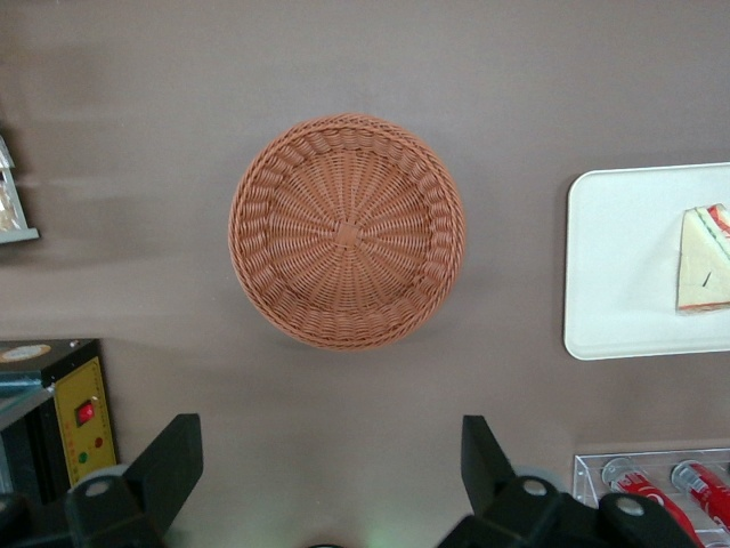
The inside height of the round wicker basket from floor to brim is 0.046 metres.
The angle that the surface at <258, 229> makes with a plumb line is 37 deg.
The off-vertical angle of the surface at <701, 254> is 9 deg.
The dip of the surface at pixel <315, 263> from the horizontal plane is 2 deg.
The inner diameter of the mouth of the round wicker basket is 0.273 metres.
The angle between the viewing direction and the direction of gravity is 11 deg.
